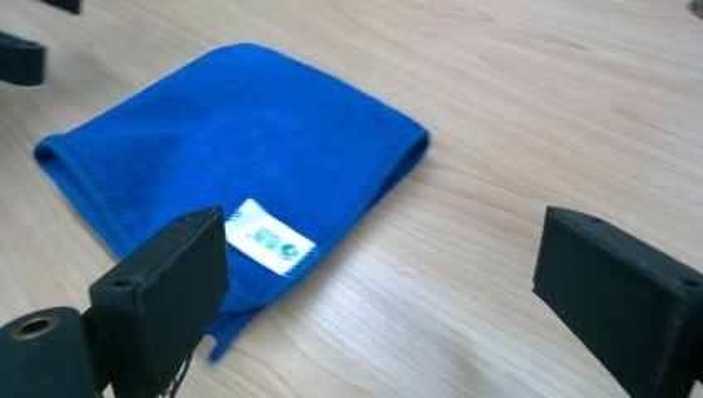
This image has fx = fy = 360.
Question: How much distance separates the camera from the cloth at (232, 141)?
Answer: ~20.0 centimeters

Question: Is the point at (634, 299) further away from the camera than the point at (241, 38)?
Answer: no

Question: When you look at this picture and think about how far things are from the camera, which would you say is nearer, the point at (501, 155) or the point at (383, 264)?
Answer: the point at (383, 264)

Question: What's the z-distance of the point at (224, 189) from the camera?
Answer: ~18.1 centimeters

Question: Tell me the distance between the camera and the point at (692, 151).
Answer: ~19.1 centimeters

Question: What is the true 3D distance from the cloth at (232, 141) to the point at (634, 299)?
Answer: ~18.6 centimeters

Question: Give me the direct distance from the point at (556, 201) to the point at (224, 189).
Answer: ~16.5 centimeters

Question: How far away does the point at (556, 201) sit from the point where this was shot?
Answer: ~17.8 centimeters

